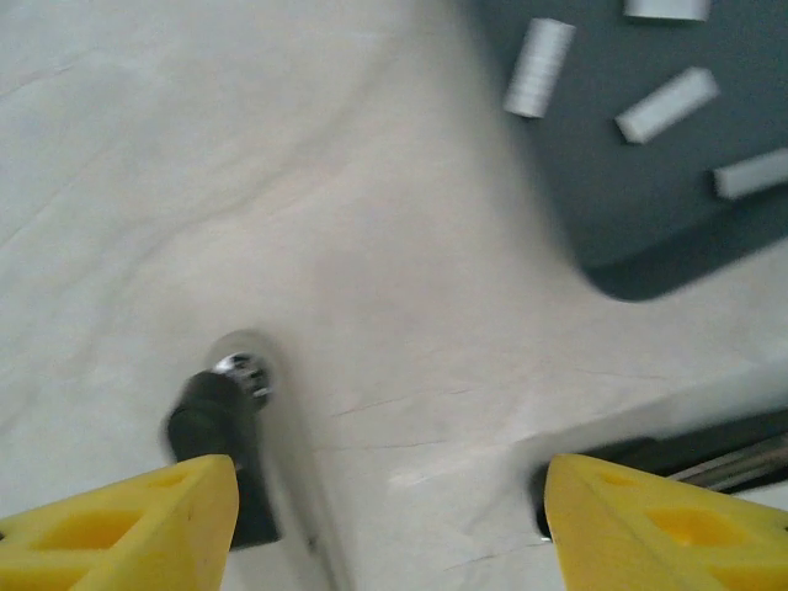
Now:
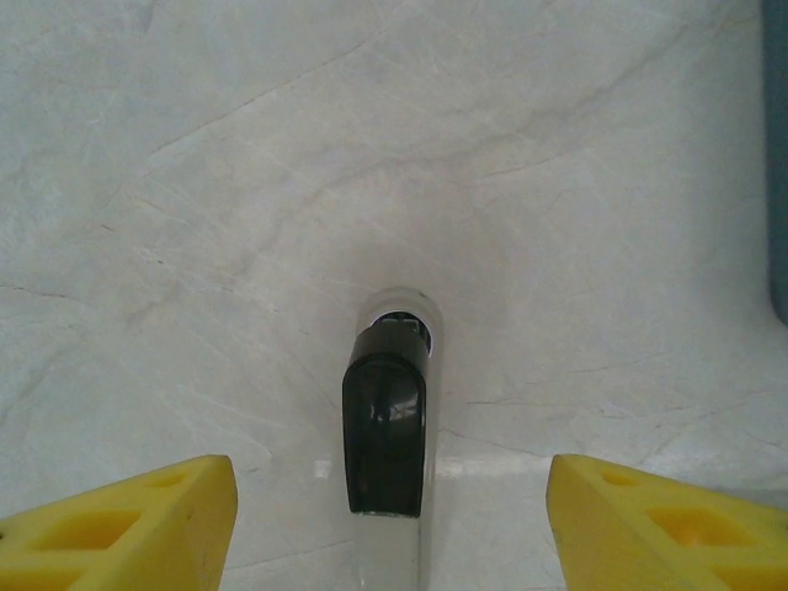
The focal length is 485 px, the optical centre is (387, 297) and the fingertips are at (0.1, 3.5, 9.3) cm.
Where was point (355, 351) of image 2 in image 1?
[175, 400]
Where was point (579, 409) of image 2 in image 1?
[428, 393]
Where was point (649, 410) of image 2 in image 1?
[490, 376]
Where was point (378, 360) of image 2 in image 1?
[189, 411]
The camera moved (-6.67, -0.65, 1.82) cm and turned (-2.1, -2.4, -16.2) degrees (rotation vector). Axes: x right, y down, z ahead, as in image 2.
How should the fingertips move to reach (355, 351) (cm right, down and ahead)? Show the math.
Match in image 1: (175, 400)
Lens distortion: small
Without the rotation = (175, 400) rotated by (2.1, 2.4, 16.2) degrees = (182, 321)
Parallax in x = 182 - 355 = -173 px
Pixels from centre = 182 - 387 = -205 px
Depth = (focal length * move right - pixels from centre * move ahead) / parallax = (485 * (-6.67) - (-205) * 1.82) / (-173) = (-3234.95 - (-373.1)) / (-173) = -2861.85 / (-173) = 16.5 cm
Right of the camera = (x - centre x) * depth / focal length = (355 - 387) * 16.5 / 485 = -1.1 cm
Down from the camera = (y - centre y) * depth / focal length = (351 - 297) * 16.5 / 485 = 1.8 cm
From the fingertips = (right, down, depth) - fingertips = (-1.1, 1.8, 16.5) - (0.1, 3.5, 9.3) = (-1.2, -1.7, 7.2) cm
If I closed now, would that point be between the fingertips? no
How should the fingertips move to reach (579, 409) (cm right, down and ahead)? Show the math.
Match in image 1: (428, 393)
Lens distortion: small
Without the rotation = (428, 393) rotated by (2.1, 2.4, 16.2) degrees = (422, 386)
Parallax in x = 422 - 579 = -157 px
Pixels from centre = 422 - 387 = 35 px
Depth = (focal length * move right - pixels from centre * move ahead) / parallax = (485 * (-6.67) - 35 * 1.82) / (-157) = (-3234.95 - 63.7) / (-157) = -3298.65 / (-157) = 21.0 cm
Right of the camera = (x - centre x) * depth / focal length = (579 - 387) * 21.0 / 485 = 8.3 cm
Down from the camera = (y - centre y) * depth / focal length = (409 - 297) * 21.0 / 485 = 4.8 cm
From the fingertips = (right, down, depth) - fingertips = (8.3, 4.8, 21.0) - (0.1, 3.5, 9.3) = (8.2, 1.3, 11.7) cm
If I closed now, would that point be between the fingertips? no
